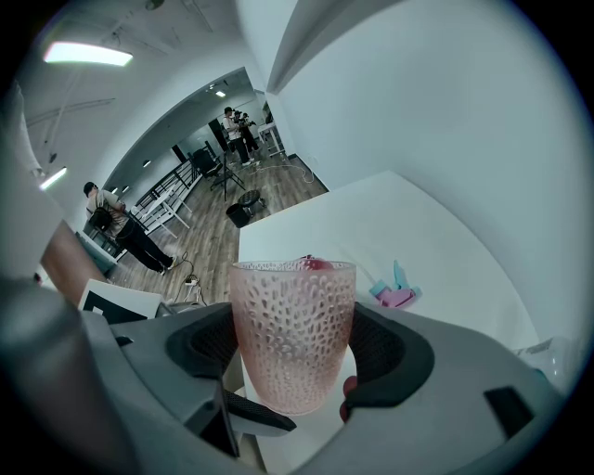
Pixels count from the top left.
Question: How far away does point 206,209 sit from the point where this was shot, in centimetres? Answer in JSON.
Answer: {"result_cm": 268.5}

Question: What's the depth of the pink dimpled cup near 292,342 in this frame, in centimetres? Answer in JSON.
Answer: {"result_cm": 6.1}

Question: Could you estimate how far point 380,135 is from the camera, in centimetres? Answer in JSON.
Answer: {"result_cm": 47.4}

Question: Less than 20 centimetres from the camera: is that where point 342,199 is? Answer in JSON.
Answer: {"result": false}

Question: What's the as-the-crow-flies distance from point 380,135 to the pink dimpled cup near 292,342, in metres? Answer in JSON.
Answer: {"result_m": 0.733}

